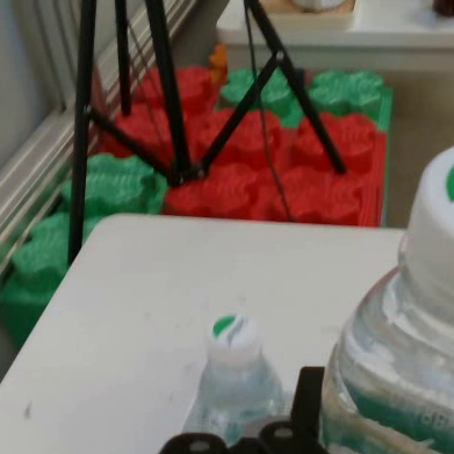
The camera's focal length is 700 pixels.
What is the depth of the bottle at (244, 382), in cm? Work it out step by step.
Physical size ≈ 5.3 cm
Edge pixels: (203, 372), (282, 392)
Size in the image = √((282 - 203)² + (392 - 372)²) = 81 px
Depth = focal length · physical size / size in the image = 700 · 5.3 / 81 = 45.8 cm
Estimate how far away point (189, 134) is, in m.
1.090
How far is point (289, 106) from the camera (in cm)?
116.5
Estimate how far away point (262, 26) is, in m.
0.817
